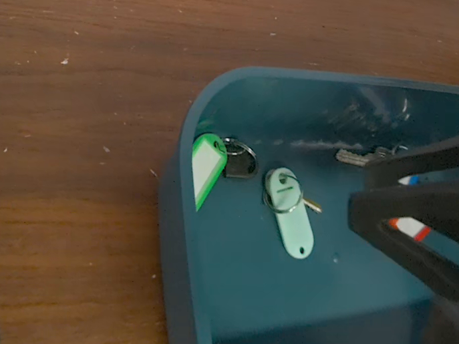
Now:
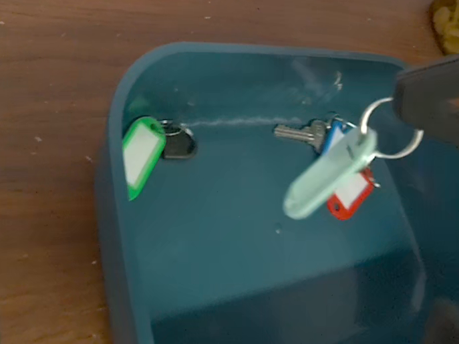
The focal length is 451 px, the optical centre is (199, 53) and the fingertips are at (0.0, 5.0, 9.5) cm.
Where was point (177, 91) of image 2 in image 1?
[244, 111]
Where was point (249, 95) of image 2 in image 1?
[314, 118]
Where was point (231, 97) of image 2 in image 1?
[296, 119]
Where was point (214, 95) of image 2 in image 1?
[279, 117]
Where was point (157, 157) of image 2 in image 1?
[218, 175]
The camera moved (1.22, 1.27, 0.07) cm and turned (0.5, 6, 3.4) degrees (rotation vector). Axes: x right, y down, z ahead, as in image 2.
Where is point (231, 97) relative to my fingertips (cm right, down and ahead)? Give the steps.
Same point in image 1: (296, 119)
Lens distortion: small
Corrected for the turn = (296, 119) rotated by (-0.5, -6, -3.4) degrees = (251, 117)
Disparity in x = 251 - 231 = 20 px
Pixels from centre = 251 - 199 = 52 px
Depth = (focal length · move right - pixels from centre · move ahead) / disparity = (451 · 1.22 - 52 · 0.07) / 20 = (550.22 - 3.64) / 20 = 546.58 / 20 = 27.3 cm
Right of the camera ≈ 1.9 cm
Down from the camera ≈ 2.5 cm
Offset = (right, down, depth) - fingertips = (1.9, 2.5, 27.3) - (0.0, 5.0, 9.5) = (1.9, -2.5, 17.8) cm
Between the fingers? no
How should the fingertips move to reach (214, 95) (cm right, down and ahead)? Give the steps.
Same point in image 1: (279, 117)
Lens distortion: small, but non-square pixels can throw off triangulation
Depth ≈ 27.2 cm
Right of the camera = (x - centre x) · depth / focal length = (214 - 199) · 27.2 / 451 = 0.9 cm
Down from the camera = (y - centre y) · depth / focal length = (95 - 53) · 27.2 / 451 = 2.5 cm
Offset = (right, down, depth) - fingertips = (0.9, 2.5, 27.2) - (0.0, 5.0, 9.5) = (0.9, -2.5, 17.7) cm
Between the fingers? no
